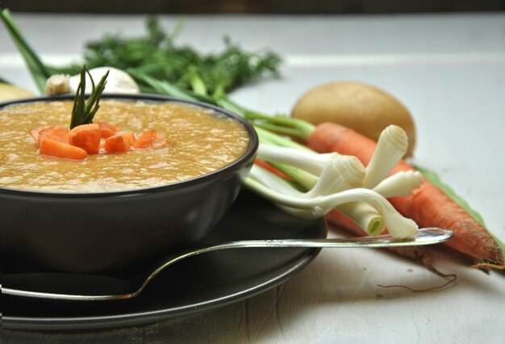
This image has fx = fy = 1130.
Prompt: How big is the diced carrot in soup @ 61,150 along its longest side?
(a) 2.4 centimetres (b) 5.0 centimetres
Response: (a)

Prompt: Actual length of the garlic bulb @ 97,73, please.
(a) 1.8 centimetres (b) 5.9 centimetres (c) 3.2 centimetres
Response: (b)

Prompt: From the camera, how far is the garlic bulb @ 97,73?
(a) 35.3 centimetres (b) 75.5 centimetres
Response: (b)

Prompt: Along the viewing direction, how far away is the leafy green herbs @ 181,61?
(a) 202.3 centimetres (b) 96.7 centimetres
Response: (b)

